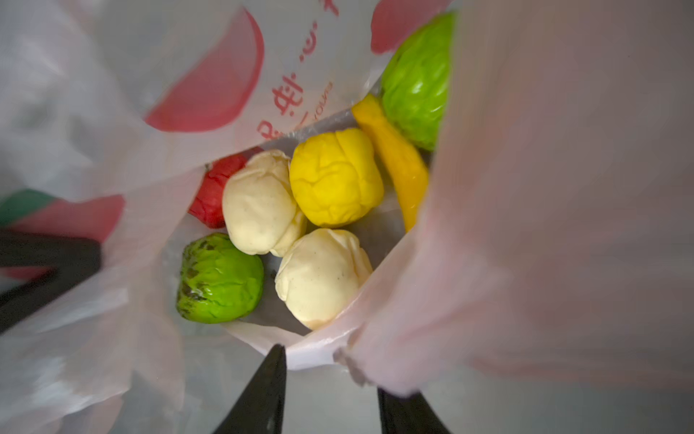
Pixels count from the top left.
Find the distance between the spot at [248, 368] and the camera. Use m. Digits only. 0.23
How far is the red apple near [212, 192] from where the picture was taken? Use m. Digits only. 0.21
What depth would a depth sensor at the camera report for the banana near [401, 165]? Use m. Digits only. 0.17
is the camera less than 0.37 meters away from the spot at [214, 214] Yep.
